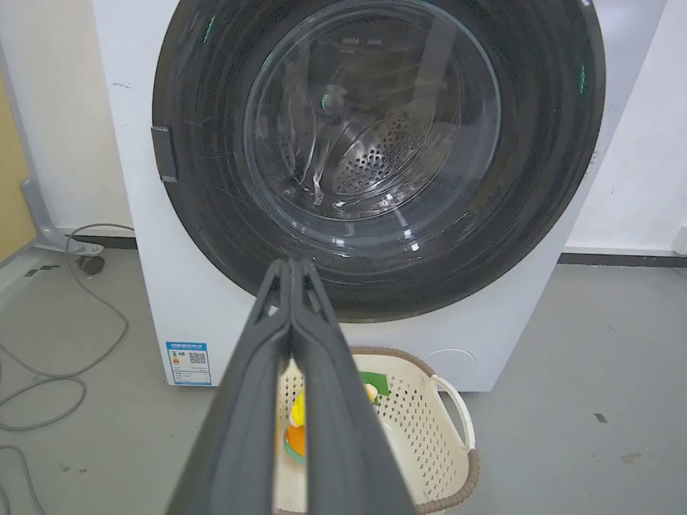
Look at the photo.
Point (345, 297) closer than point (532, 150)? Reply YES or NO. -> NO
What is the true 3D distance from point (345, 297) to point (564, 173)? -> 12.3 inches
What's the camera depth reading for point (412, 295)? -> 20.5 inches
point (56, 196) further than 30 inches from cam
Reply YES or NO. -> YES
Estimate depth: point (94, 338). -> 29.1 inches
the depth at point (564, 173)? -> 17.1 inches
